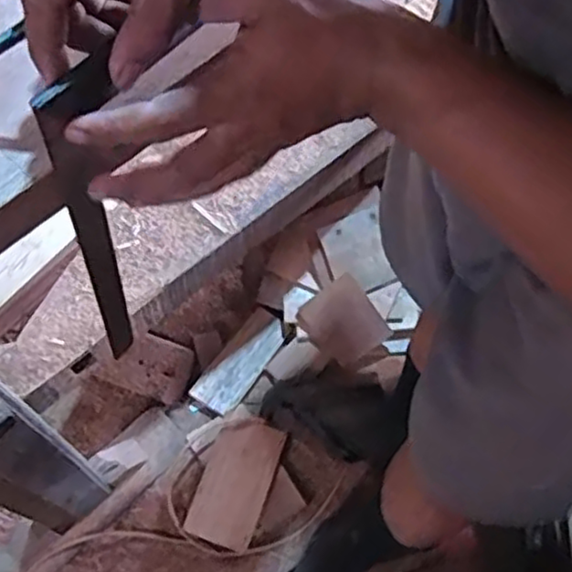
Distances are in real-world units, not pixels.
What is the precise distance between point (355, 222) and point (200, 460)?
1.523 feet

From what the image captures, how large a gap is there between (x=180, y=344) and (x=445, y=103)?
91.0cm

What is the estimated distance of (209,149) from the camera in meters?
0.39

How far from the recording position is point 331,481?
110.9 cm

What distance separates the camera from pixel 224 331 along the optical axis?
3.999 ft

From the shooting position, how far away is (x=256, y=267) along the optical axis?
48.94 inches

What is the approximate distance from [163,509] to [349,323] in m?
0.44

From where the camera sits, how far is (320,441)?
1139 millimetres

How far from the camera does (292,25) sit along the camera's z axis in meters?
0.35

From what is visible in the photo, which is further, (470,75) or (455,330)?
(455,330)

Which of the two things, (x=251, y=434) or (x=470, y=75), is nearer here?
(x=470, y=75)

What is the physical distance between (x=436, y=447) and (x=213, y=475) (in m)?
0.49

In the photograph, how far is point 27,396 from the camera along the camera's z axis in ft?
2.73

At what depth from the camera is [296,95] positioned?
36.3 cm

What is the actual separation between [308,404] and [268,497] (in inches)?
6.80

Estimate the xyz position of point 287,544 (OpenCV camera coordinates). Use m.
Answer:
(0.002, 0.407, 1.054)

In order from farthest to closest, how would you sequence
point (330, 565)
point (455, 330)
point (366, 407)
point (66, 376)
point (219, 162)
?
point (366, 407) → point (330, 565) → point (66, 376) → point (455, 330) → point (219, 162)

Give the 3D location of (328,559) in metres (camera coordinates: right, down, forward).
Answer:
(0.066, 0.426, 1.041)

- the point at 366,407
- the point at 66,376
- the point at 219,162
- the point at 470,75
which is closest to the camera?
the point at 470,75

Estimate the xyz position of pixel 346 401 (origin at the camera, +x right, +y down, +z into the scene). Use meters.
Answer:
(0.104, 0.198, 1.170)

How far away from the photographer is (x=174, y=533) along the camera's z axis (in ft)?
3.45

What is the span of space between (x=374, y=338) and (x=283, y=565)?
405 mm

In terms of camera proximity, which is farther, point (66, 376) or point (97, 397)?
point (97, 397)
